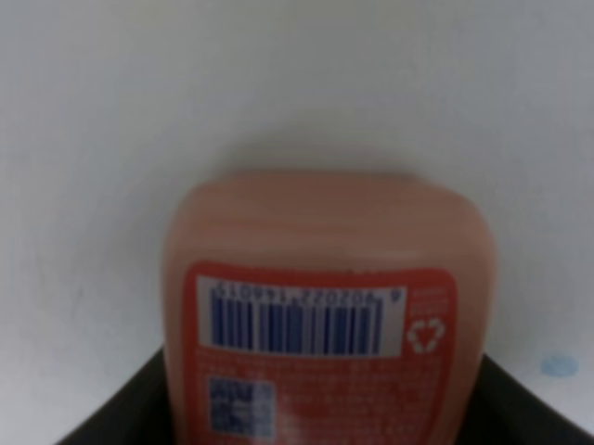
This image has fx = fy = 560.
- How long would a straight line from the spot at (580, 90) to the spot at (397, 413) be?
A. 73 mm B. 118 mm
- A
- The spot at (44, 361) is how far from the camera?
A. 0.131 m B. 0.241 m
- A
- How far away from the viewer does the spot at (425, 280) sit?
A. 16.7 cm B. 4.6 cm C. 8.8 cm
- C
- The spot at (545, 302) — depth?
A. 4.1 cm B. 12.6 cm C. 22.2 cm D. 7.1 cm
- B
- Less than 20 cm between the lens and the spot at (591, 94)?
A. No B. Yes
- B
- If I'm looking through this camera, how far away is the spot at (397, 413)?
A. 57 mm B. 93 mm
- B
